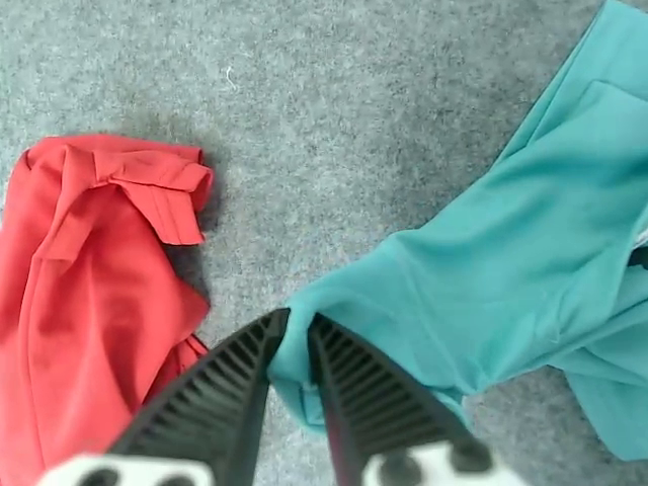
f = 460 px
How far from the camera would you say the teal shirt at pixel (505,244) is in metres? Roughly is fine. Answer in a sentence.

The camera sees the teal shirt at pixel (505,244) at a depth of 0.20 metres.

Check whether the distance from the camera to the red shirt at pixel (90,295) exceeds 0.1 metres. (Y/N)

Y

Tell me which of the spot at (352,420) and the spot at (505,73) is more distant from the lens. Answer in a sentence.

Checking the spot at (352,420) against the spot at (505,73), the farther from the camera turns out to be the spot at (505,73).

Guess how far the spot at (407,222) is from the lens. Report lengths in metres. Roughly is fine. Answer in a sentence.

The spot at (407,222) lies at roughly 0.25 metres from the camera.

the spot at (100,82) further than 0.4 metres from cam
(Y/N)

N

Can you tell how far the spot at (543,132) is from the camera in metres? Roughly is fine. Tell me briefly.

The spot at (543,132) is at a depth of 0.23 metres.

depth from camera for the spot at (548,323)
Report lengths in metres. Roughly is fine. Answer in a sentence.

The image puts the spot at (548,323) at a depth of 0.19 metres.

